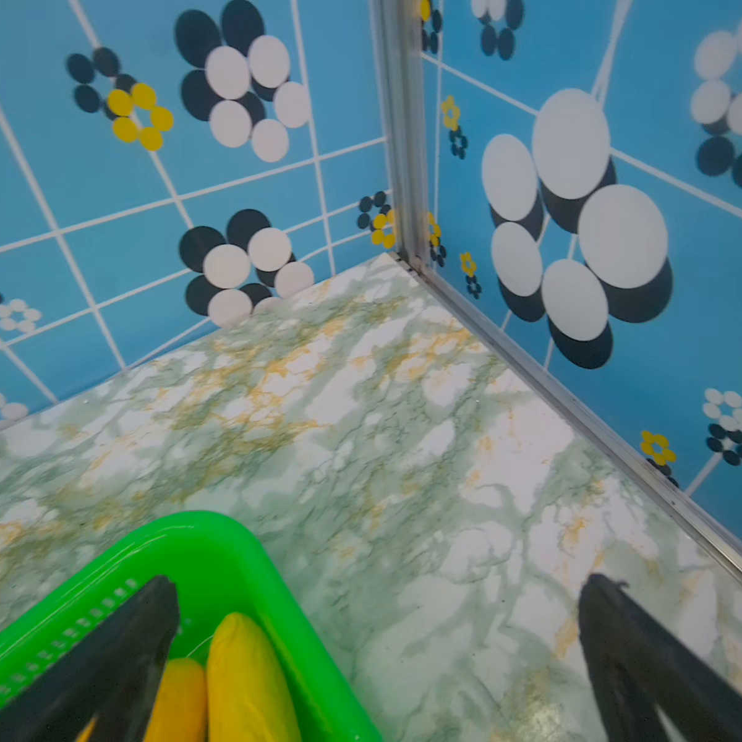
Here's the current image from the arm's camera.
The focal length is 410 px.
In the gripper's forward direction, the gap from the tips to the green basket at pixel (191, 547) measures 4.7 inches.
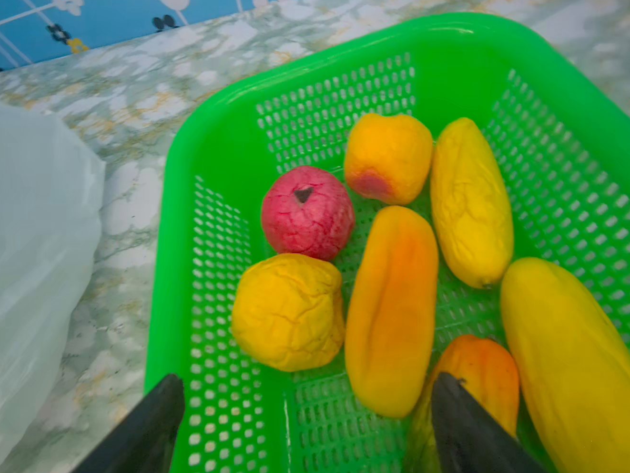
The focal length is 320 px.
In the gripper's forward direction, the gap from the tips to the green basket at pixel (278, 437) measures 2.3 inches.
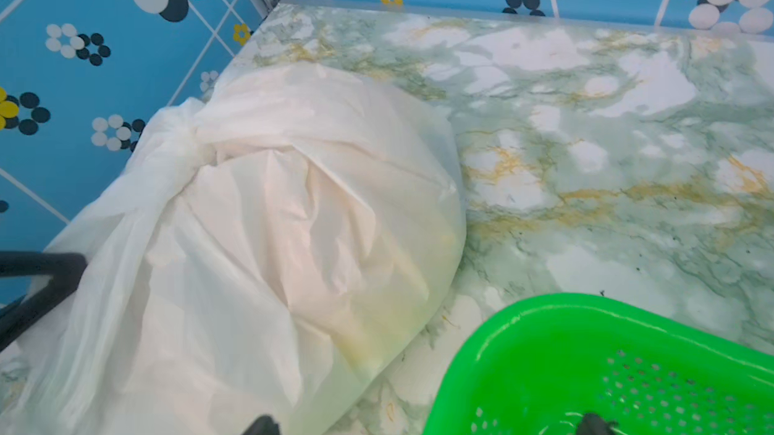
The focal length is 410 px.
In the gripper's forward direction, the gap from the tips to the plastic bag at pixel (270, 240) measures 5.6 inches.
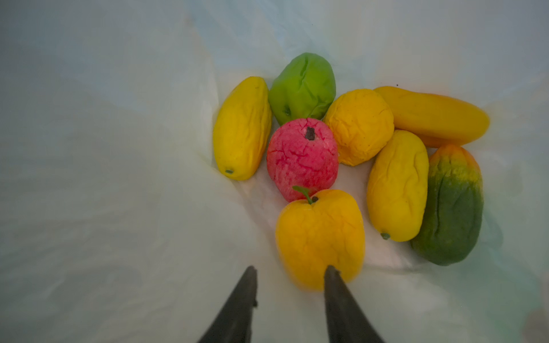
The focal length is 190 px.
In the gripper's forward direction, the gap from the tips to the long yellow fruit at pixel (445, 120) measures 5.5 inches.
